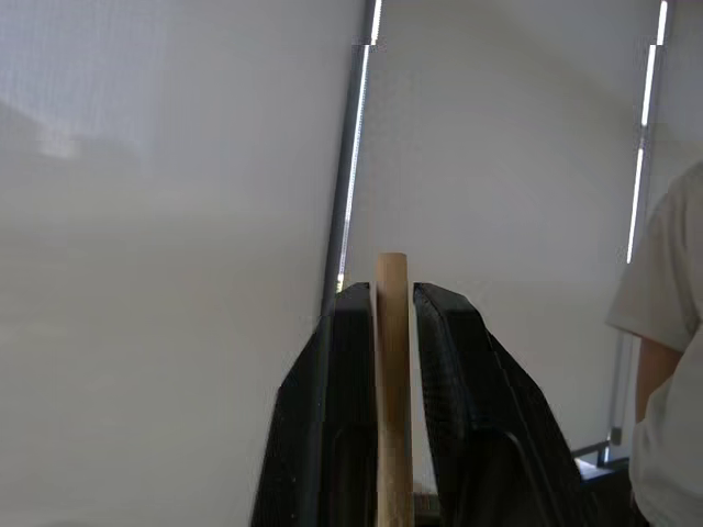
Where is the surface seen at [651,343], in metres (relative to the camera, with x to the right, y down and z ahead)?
(0.509, 0.134, 0.731)

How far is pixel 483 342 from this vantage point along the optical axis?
7.3 cm

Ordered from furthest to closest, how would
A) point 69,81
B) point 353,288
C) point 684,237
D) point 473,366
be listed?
point 684,237 > point 69,81 > point 353,288 > point 473,366

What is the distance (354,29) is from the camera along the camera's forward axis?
0.74m

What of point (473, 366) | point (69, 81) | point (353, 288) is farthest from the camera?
point (69, 81)

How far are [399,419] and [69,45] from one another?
60.1cm

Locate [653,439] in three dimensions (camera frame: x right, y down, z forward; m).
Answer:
(0.478, 0.279, 0.682)

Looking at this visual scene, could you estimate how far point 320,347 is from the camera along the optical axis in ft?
0.24

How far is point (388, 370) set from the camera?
10.4cm

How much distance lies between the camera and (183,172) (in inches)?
23.44

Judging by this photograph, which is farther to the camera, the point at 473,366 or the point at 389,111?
the point at 389,111

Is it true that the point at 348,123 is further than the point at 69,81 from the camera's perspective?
Yes

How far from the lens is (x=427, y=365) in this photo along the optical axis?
87mm

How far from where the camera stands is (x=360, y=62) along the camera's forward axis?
0.75 meters

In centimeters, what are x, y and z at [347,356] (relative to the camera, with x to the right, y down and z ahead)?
(-0.1, 1.5, 6.9)

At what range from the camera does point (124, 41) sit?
533 millimetres

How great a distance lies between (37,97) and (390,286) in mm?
572

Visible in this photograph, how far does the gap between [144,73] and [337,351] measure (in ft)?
1.99

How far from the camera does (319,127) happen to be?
72.6cm

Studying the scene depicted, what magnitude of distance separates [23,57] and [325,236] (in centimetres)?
45.6

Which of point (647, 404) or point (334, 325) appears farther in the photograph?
point (647, 404)

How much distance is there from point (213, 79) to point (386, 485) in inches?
24.53
